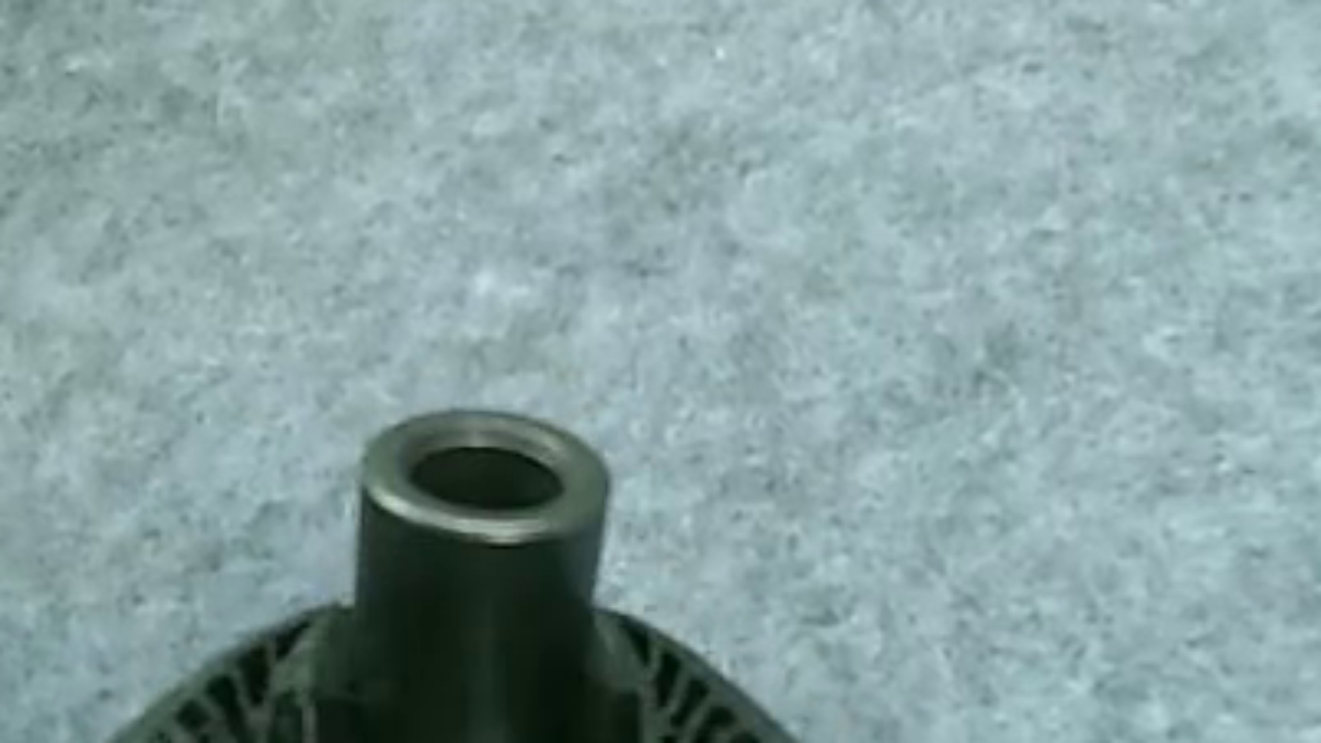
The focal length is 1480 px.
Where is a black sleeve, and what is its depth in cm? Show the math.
Pixel: (464, 626)
Opposite edges: (336, 645), (588, 669)
Size in pixels = sqrt((588 - 336)^2 + (669 - 645)^2) = 253 px
Real size: about 2.0 cm
Distance = focal length * real size / size in pixels = 1480 * 2.0 / 253 = 11.7 cm
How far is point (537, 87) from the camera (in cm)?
21.3
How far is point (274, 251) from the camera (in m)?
0.21
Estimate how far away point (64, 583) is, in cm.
19.7
